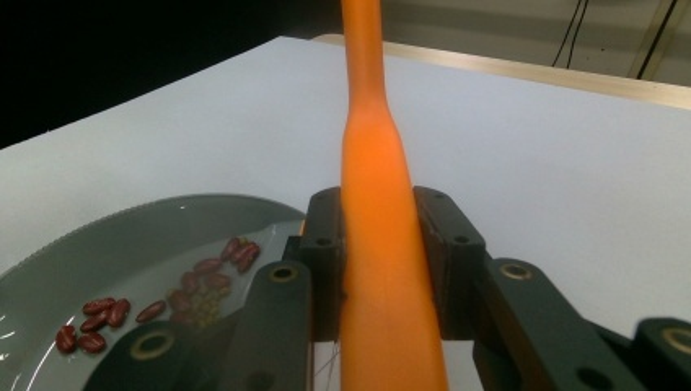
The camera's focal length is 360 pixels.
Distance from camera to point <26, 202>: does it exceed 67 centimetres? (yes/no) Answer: No
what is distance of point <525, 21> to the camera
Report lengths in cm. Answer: 123.1 centimetres
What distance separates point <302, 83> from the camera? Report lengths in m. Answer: 0.404 metres
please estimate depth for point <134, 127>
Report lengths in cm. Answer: 35.7 centimetres
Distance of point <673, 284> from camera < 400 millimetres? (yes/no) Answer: Yes
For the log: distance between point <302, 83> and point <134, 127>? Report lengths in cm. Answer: 18.1 centimetres
